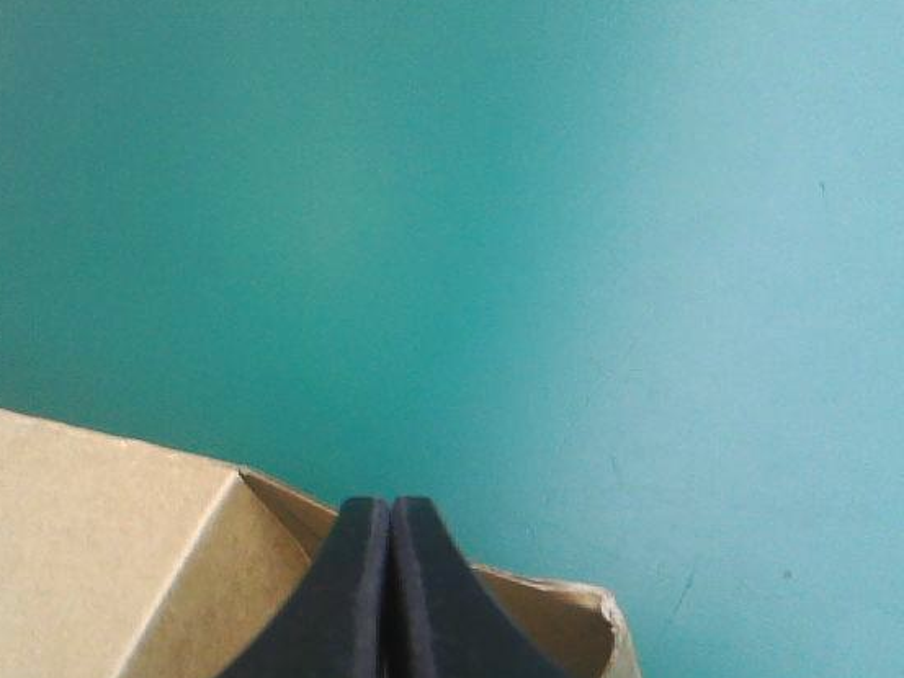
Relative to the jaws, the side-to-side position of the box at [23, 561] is 96 mm to the left.
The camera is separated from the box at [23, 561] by 216 mm.
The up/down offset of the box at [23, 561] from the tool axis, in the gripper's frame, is 58 mm down.
